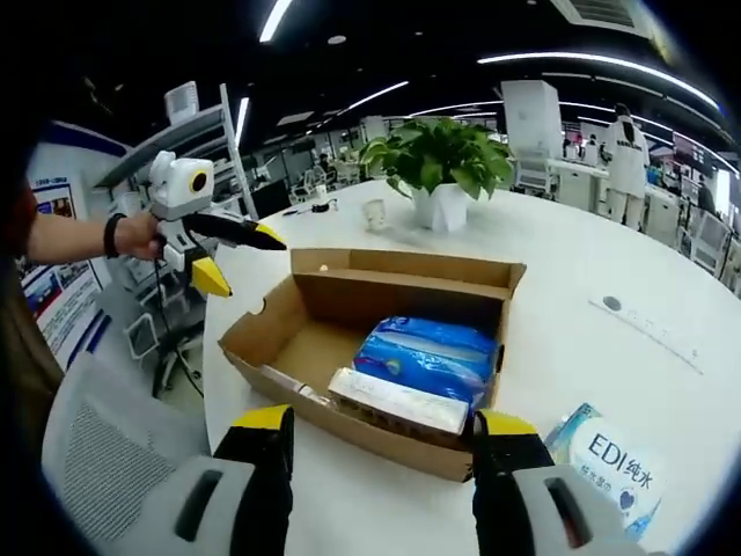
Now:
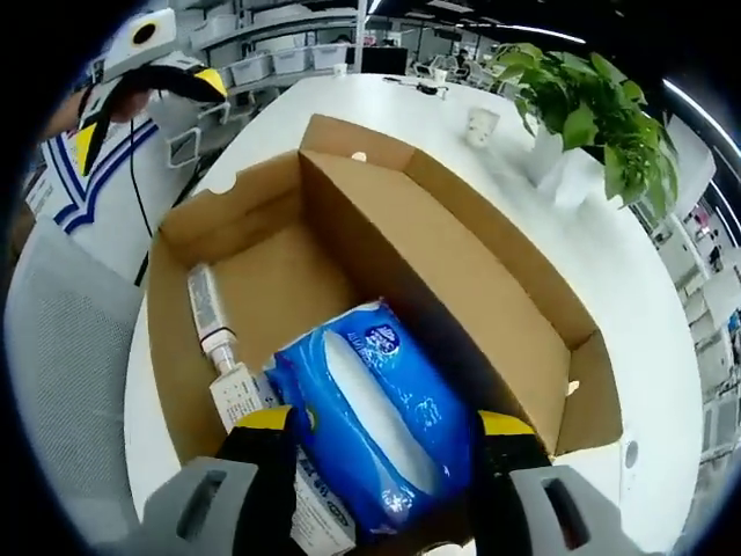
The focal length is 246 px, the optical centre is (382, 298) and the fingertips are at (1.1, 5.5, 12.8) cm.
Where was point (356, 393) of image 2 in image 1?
[407, 342]
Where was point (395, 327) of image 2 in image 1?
[404, 317]
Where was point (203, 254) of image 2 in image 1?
[260, 359]
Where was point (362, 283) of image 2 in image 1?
[371, 323]
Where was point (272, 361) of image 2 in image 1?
[352, 365]
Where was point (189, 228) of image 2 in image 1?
[246, 342]
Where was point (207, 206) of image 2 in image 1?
[254, 323]
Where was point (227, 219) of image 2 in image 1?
[270, 328]
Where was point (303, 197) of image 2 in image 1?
[306, 304]
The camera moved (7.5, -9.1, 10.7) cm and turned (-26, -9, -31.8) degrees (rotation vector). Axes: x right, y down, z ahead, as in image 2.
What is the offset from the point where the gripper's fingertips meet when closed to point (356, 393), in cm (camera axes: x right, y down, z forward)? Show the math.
In image 1: (407, 342)
Lens distortion: small
With the camera's turn undone = (407, 342) rotated by (26, 9, 31.8) degrees = (449, 252)
Parallax in y = 252 - 393 = -141 px
Pixels from centre = 252 - 298 = -46 px
Depth = (focal length * move down - pixels from centre * move ahead) / parallax = (246 * (-9.1) - (-46) * 10.7) / (-141) = (-2238.6 - (-492.2)) / (-141) = -1746.4 / (-141) = 12.4 cm
Right of the camera ≈ -1.4 cm
Down from the camera ≈ 5.1 cm
Offset = (right, down, depth) - fingertips = (-1.4, 5.1, 12.4) - (1.1, 5.5, 12.8) = (-2.5, -0.4, -0.4) cm
Between the fingers? maybe
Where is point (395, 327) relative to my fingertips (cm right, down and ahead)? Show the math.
In image 1: (404, 317)
Lens distortion: small
With the camera's turn undone = (404, 317) rotated by (26, 9, 31.8) degrees = (463, 227)
Parallax in y = 227 - 327 = -100 px
Pixels from centre = 227 - 298 = -71 px
Depth = (focal length * move down - pixels from centre * move ahead) / parallax = (246 * (-9.1) - (-71) * 10.7) / (-100) = (-2238.6 - (-759.7)) / (-100) = -1478.9 / (-100) = 14.8 cm
Right of the camera = (x - centre x) * depth / focal length = (395 - 382) * 14.8 / 246 = 0.8 cm
Down from the camera = (y - centre y) * depth / focal length = (327 - 298) * 14.8 / 246 = 1.7 cm
Offset = (right, down, depth) - fingertips = (0.8, 1.7, 14.8) - (1.1, 5.5, 12.8) = (-0.3, -3.8, 2.0) cm
Between the fingers? no
